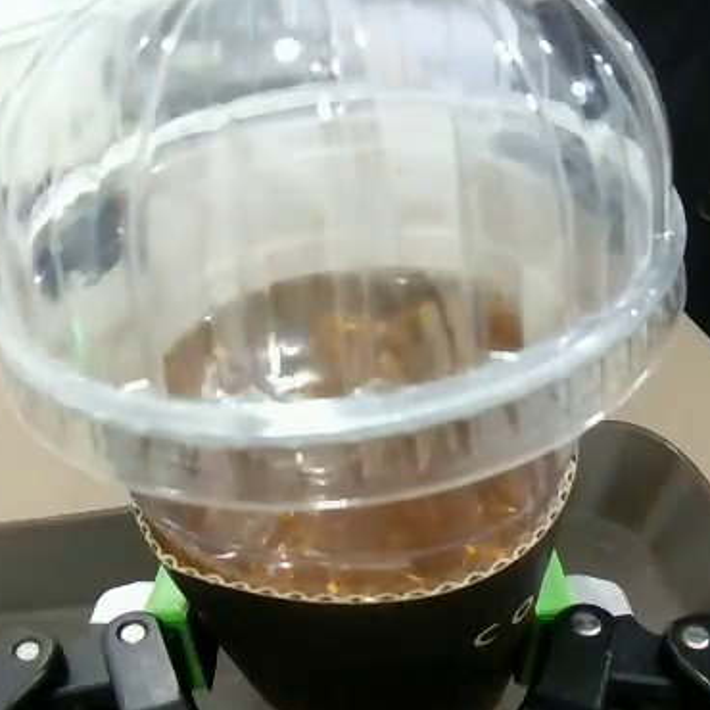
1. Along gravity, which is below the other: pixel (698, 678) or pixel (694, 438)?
pixel (694, 438)
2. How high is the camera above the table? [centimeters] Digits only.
19.4
